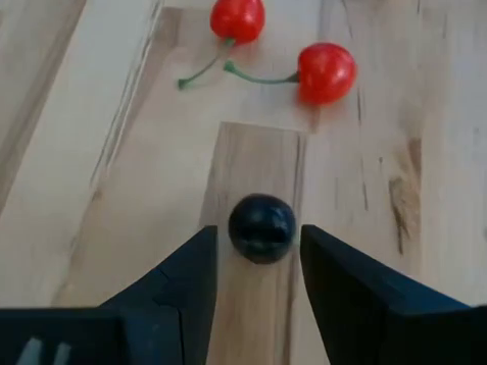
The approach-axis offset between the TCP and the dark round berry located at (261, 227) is 8 mm.
